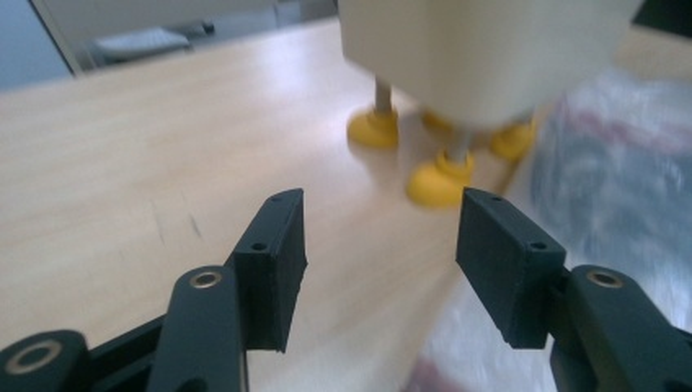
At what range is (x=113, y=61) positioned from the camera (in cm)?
174.9

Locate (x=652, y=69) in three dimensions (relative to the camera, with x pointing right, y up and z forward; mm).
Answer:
(357, 148, 413)

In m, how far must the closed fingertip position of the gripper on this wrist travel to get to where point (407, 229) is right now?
0.128

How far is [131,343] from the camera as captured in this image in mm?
63

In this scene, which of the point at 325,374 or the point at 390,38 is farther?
the point at 390,38

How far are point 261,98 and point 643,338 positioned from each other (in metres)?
0.356

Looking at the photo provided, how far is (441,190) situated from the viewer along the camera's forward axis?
0.790ft

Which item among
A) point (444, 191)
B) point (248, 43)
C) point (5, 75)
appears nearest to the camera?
point (444, 191)

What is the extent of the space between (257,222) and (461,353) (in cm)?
14.4

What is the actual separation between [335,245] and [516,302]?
6.24 inches

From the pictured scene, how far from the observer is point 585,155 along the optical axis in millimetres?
280

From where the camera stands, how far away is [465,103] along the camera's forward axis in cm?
18.6

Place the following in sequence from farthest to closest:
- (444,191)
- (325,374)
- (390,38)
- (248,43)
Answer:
(248,43)
(444,191)
(390,38)
(325,374)

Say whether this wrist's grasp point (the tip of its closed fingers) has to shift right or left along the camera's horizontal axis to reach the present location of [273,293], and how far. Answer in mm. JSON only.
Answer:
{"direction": "left", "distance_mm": 25}

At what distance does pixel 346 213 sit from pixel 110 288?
14.9cm

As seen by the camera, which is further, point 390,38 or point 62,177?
point 62,177

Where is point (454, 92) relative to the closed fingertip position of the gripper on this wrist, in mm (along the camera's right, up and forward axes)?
(46, 62, 71)

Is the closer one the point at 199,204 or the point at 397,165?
the point at 199,204

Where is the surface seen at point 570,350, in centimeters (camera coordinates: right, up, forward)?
(4.1, -2.8, 6.5)

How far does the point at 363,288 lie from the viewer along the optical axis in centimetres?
20.4

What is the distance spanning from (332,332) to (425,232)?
0.090 metres

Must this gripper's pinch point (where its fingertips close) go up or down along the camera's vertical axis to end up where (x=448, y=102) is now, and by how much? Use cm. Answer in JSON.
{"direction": "up", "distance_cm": 5.8}

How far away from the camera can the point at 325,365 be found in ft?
0.568

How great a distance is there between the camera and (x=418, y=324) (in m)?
0.189

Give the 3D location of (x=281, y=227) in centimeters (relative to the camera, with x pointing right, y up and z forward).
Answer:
(-1.5, -0.7, 8.2)

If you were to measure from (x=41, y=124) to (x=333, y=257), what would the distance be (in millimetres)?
312

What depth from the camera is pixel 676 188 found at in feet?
0.842
